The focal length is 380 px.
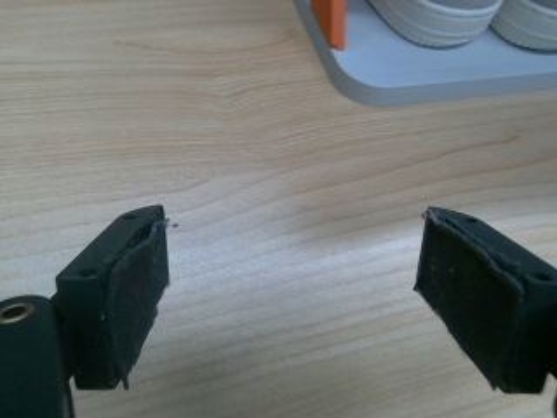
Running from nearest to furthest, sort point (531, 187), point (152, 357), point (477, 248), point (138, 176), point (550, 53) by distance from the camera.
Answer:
point (477, 248), point (152, 357), point (138, 176), point (531, 187), point (550, 53)

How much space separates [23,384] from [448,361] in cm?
13.0

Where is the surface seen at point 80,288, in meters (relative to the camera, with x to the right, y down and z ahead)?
(-0.035, 0.014, 0.064)

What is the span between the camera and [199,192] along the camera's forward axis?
0.155 m

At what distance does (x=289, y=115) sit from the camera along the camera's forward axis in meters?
0.184

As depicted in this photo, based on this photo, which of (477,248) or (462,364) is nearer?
(477,248)

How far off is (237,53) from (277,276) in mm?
127

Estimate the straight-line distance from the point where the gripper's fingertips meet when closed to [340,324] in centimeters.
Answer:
4.4

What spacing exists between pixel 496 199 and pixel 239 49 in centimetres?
14.8

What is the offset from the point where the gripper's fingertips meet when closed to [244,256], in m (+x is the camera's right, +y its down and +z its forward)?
(-0.016, 0.011, 0.030)

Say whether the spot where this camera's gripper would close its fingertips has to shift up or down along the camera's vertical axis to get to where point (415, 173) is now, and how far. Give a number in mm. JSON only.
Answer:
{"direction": "up", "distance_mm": 24}

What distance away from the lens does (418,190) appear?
171 millimetres

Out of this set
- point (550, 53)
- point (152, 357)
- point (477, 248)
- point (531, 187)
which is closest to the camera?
point (477, 248)

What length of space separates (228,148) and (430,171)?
93mm

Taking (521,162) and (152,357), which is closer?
(152,357)

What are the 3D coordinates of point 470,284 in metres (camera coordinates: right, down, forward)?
(0.041, 0.016, 0.083)

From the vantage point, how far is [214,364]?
123 mm

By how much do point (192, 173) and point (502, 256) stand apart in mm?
119

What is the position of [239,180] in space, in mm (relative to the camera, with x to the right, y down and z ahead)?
(-17, -12, 161)

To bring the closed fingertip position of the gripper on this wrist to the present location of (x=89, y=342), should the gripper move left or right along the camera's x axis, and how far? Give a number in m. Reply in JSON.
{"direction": "left", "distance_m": 0.038}

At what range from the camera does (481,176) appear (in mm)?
180

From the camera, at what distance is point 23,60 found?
179 mm

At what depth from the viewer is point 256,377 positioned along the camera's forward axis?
12.3 cm

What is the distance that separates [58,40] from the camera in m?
0.189

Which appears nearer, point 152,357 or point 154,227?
point 154,227

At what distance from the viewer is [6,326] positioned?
0.058 m

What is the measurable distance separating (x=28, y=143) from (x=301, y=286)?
129 millimetres
